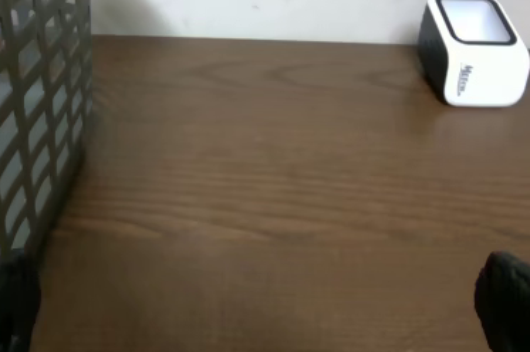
From the end effector fingertips to the white barcode scanner it is 44.3 centimetres.
